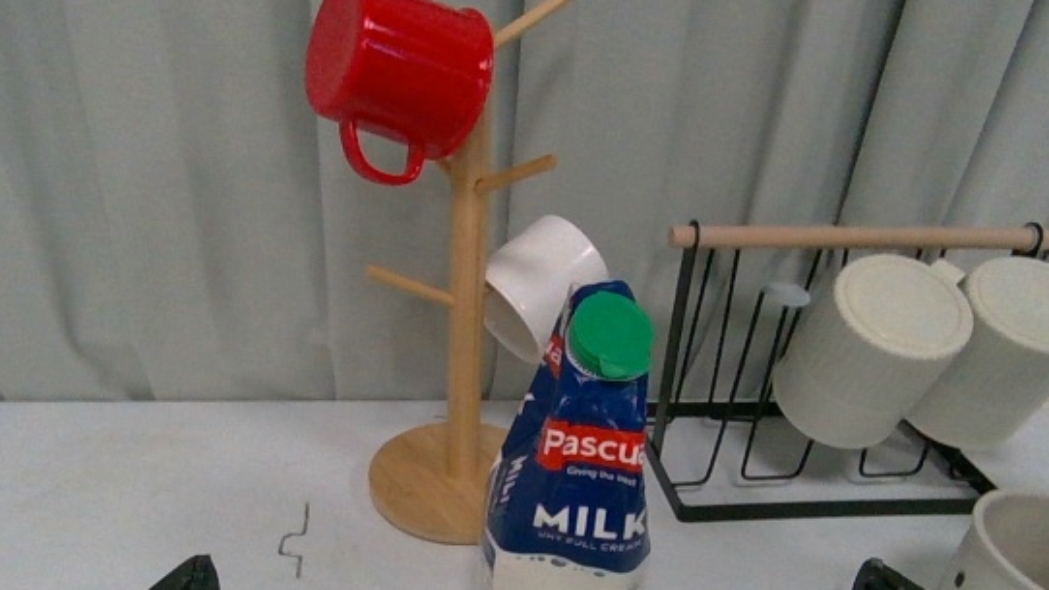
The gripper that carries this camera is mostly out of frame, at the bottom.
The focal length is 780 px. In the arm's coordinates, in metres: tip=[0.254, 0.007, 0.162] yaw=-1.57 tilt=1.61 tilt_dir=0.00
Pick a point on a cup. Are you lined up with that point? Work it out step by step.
Cup: pixel (1017, 575)
Going straight down, the gripper lands: below the picture
Error right in the picture ≈ 0.254 m
Error up in the picture ≈ 0.191 m
Picture right, in the arm's axes = (cos(yaw), sin(yaw)) = (cos(-1.57), sin(-1.57)) = (0.001, -1.000)
Picture up, in the arm's axes = (-sin(yaw), cos(yaw)) = (1.000, 0.001)
Move = error right · picture right + error up · picture up = 0.254 · (0.001, -1.000) + 0.191 · (1.000, 0.001) = (0.191, -0.254) m
Goal = tip + move = (0.254, 0.007) + (0.191, -0.254) = (0.445, -0.247) m
Distance to move = √(0.191² + (-0.254)²) = 0.318 m
Lined up (within 0.02 m)? 0.318 ≥ 0.02, so no
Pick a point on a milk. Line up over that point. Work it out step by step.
Milk: pixel (566, 529)
Going straight down, the gripper lands: below the picture
Error right in the picture ≈ 0.040 m
Error up in the picture ≈ 0.161 m
Picture right, in the arm's axes = (cos(yaw), sin(yaw)) = (cos(-1.57), sin(-1.57)) = (0.001, -1.000)
Picture up, in the arm's axes = (-sin(yaw), cos(yaw)) = (1.000, 0.001)
Move = error right · picture right + error up · picture up = 0.040 · (0.001, -1.000) + 0.161 · (1.000, 0.001) = (0.161, -0.040) m
Goal = tip + move = (0.254, 0.007) + (0.161, -0.040) = (0.415, -0.033) m
Distance to move = √(0.161² + (-0.040)²) = 0.166 m
Lined up before moving (within 0.02 m)? 0.166 ≥ 0.02, so no
